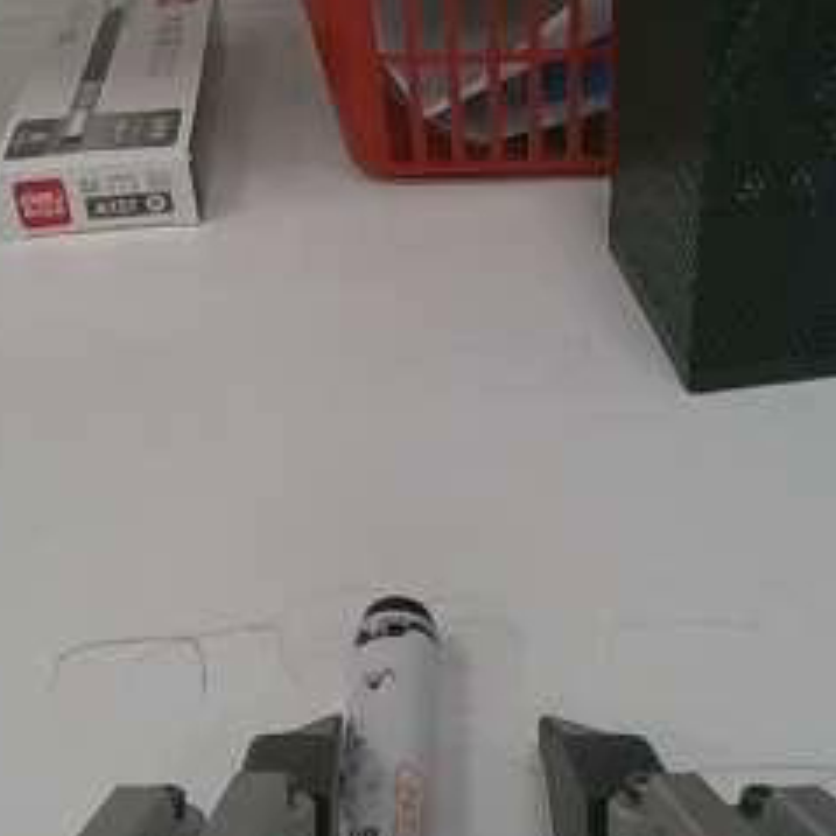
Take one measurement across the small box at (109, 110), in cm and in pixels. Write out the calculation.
Physical size: about 5.8 cm
Endpoints: (12, 110), (197, 110)
Size in the image = 197 - 12 = 185 px
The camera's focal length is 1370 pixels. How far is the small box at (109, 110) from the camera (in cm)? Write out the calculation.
Distance from the camera = focal length * physical size / size in the image = 1370 * 5.8 / 185 = 43.0 cm
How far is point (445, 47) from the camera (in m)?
0.369
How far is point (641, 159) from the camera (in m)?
0.320
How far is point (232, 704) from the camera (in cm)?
24.5
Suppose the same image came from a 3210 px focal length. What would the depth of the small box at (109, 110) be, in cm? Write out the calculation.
Distance from the camera = focal length * physical size / size in the image = 3210 * 5.8 / 185 = 100.6 cm
